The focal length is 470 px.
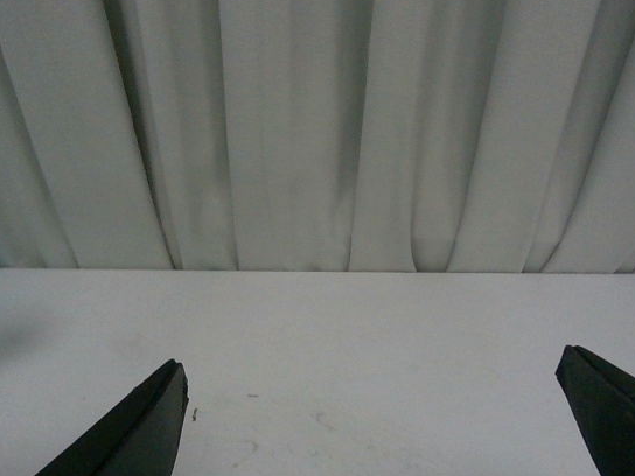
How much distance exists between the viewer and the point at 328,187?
548 millimetres

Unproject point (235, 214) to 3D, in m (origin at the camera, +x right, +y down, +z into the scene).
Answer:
(-0.100, -0.029, 0.569)

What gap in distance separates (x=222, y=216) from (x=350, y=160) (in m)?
0.176

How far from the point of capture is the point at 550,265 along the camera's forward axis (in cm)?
60.6

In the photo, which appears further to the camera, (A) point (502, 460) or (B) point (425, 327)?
(B) point (425, 327)

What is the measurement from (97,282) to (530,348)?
534mm

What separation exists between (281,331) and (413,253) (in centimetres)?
20.5

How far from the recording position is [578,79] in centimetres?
47.2

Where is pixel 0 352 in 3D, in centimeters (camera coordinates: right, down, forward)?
(-34.2, 12.4, 49.0)

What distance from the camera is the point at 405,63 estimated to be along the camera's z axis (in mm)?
460

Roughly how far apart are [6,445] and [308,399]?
26.4cm

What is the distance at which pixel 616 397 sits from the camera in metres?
0.079

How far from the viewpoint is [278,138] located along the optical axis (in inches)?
20.06

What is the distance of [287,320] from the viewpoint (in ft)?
1.761

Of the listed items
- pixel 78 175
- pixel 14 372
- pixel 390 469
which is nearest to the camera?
pixel 390 469

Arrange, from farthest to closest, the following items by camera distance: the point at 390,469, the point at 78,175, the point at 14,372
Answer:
the point at 78,175 → the point at 14,372 → the point at 390,469

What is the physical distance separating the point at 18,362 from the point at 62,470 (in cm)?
50.3

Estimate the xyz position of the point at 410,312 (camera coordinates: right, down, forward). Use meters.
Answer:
(0.110, 0.088, 0.549)

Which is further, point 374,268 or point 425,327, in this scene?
point 374,268

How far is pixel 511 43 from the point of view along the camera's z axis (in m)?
0.440

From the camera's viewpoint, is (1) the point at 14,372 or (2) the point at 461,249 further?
(2) the point at 461,249

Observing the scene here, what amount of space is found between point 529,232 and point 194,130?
1.351 ft

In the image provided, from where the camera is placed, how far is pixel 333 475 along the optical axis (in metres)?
0.358
